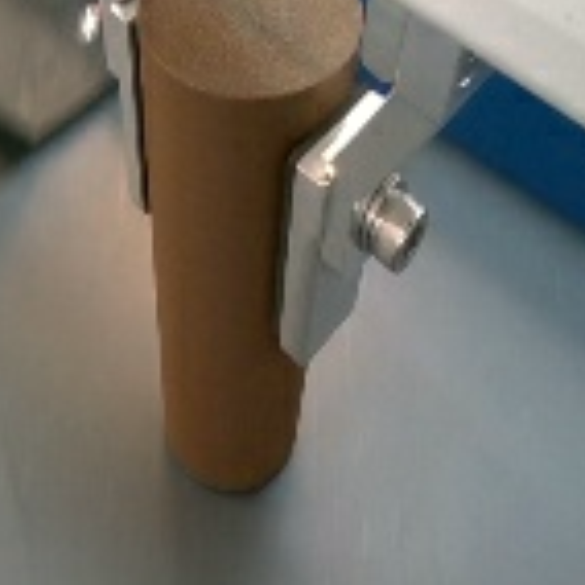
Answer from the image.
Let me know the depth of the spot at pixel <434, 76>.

0.101m

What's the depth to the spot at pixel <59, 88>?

0.251m

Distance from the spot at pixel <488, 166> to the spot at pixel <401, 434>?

0.102m

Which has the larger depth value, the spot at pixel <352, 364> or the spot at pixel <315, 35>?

the spot at pixel <352, 364>

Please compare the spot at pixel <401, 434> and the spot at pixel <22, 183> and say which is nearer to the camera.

the spot at pixel <401, 434>

